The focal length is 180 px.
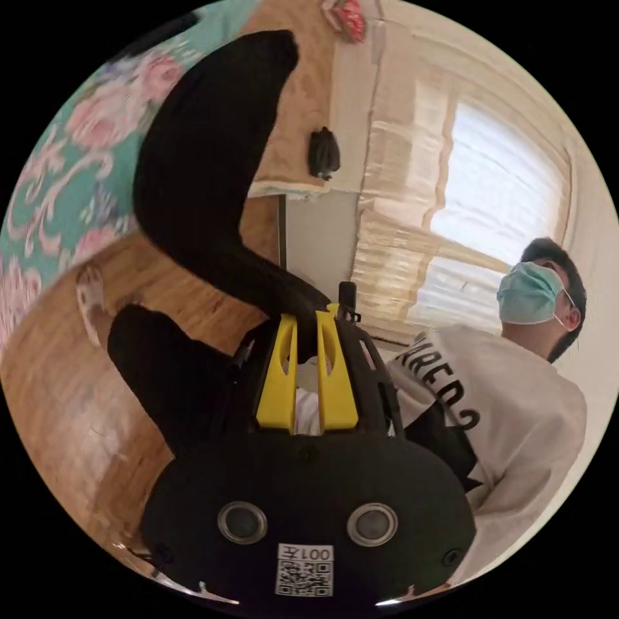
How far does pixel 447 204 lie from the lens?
1.240m

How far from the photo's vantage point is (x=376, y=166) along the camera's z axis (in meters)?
1.240

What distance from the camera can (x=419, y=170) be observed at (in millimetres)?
1147

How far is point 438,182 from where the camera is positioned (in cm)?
114.8
